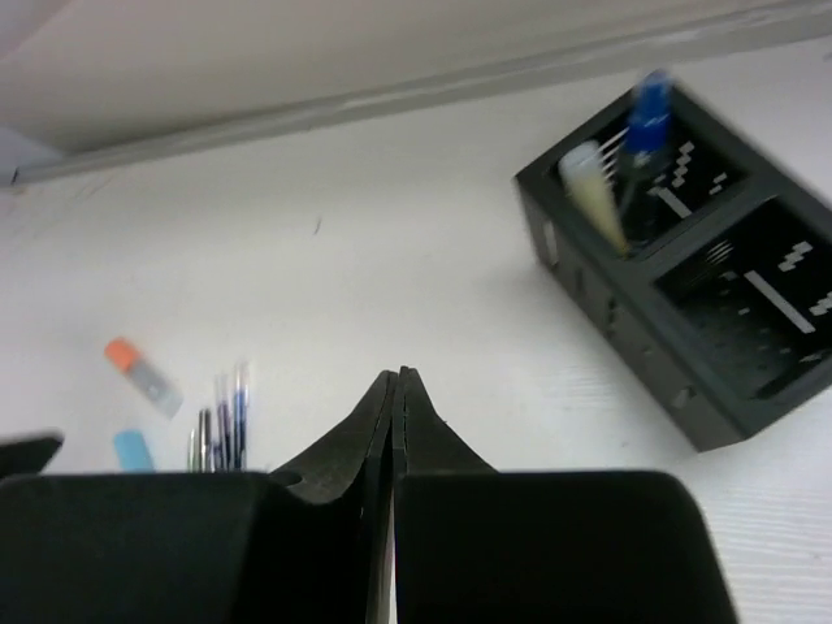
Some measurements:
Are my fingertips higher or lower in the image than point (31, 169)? lower
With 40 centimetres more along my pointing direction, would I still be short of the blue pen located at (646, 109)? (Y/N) N
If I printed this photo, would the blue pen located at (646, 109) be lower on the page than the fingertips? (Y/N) N
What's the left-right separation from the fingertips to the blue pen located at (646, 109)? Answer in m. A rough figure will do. right: 0.13
